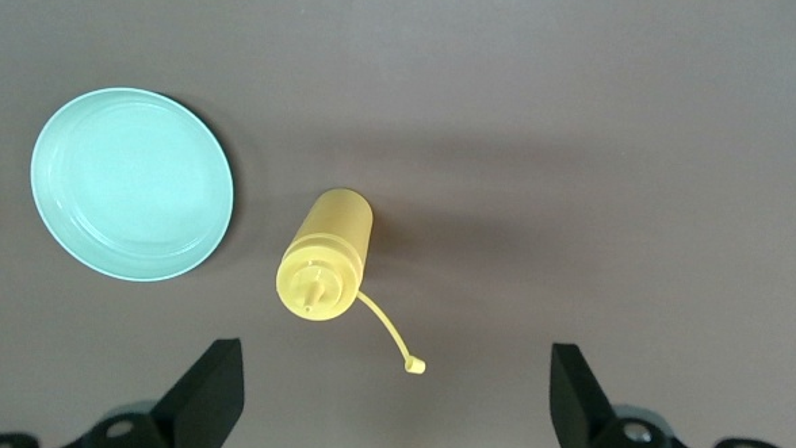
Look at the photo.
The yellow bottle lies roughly nine inches from the fingertips.
